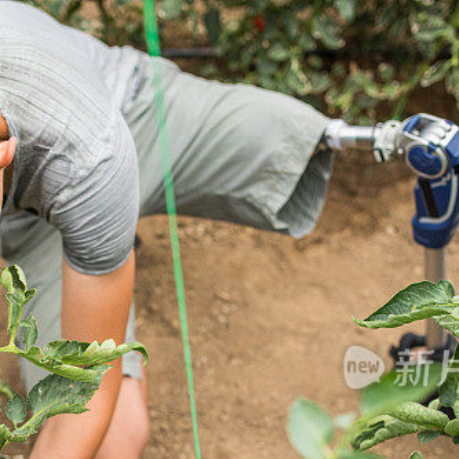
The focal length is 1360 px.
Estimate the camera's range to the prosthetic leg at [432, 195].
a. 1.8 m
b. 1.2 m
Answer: a
